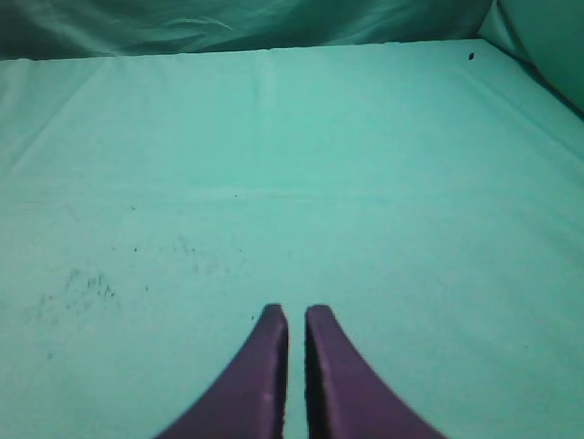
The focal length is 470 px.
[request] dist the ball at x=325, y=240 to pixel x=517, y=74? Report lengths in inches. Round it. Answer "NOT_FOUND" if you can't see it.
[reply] NOT_FOUND
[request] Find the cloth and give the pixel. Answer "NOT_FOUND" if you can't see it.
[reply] x=83, y=284
